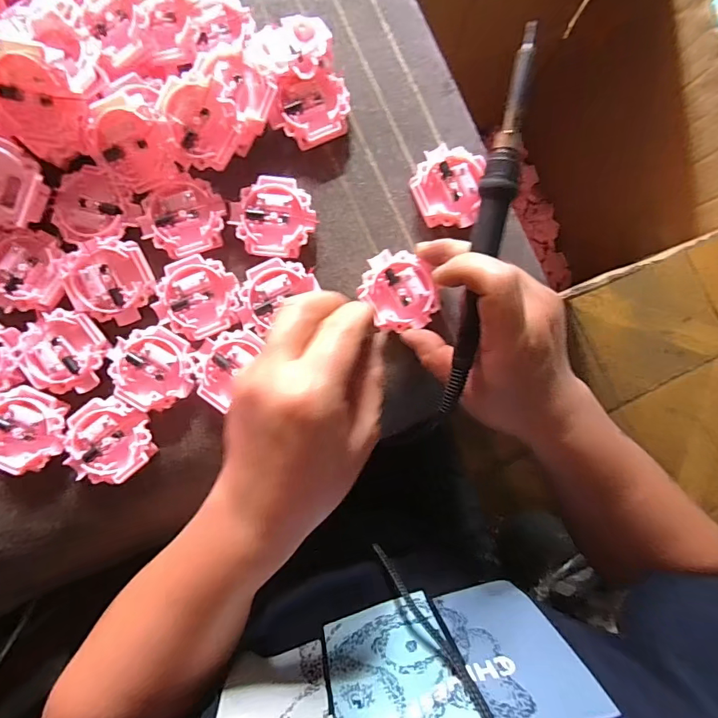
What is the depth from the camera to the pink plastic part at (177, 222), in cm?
28.9
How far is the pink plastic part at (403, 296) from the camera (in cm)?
29.0
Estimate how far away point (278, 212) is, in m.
0.287
